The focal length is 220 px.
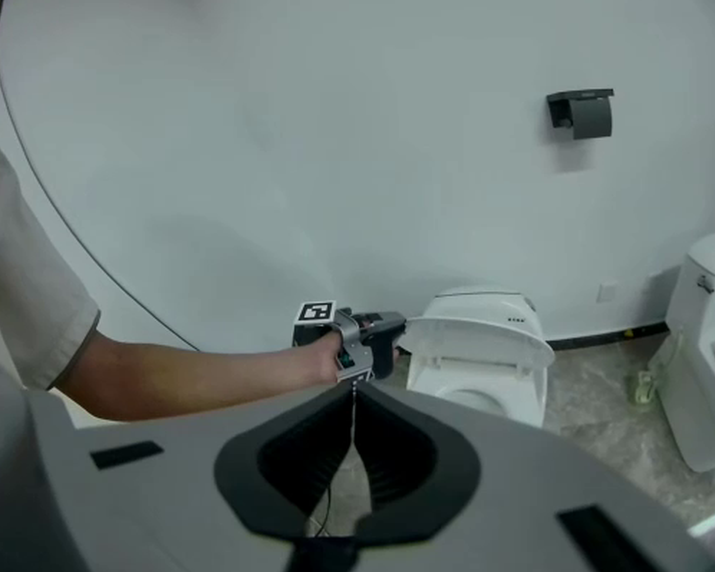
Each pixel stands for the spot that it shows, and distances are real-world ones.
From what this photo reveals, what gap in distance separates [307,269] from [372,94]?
75.1 cm

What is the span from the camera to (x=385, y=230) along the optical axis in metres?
0.846

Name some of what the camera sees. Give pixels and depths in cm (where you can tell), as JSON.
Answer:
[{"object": "lid", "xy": [478, 341], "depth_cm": 60.8}, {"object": "paper holder", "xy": [583, 114]}]

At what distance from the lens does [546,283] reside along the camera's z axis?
0.707 metres

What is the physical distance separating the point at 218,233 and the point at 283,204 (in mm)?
343

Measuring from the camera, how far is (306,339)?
0.334m

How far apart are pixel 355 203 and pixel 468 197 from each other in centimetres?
42.1

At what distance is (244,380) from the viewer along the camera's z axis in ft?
0.770

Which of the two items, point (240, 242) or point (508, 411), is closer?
point (508, 411)

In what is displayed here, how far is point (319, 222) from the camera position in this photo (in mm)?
932

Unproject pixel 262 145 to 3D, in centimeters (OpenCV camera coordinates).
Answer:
(-41.4, -60.6, 78.8)

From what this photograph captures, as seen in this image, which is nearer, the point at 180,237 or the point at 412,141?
the point at 180,237

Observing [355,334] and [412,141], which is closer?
[355,334]

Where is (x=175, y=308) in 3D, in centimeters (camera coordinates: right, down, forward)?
(-51.8, 6.9, 51.0)

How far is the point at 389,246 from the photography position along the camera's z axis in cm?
88.3

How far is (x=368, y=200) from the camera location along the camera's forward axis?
0.794 metres

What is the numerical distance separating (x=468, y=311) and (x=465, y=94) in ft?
2.133

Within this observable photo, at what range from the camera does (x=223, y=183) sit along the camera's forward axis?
0.653 m
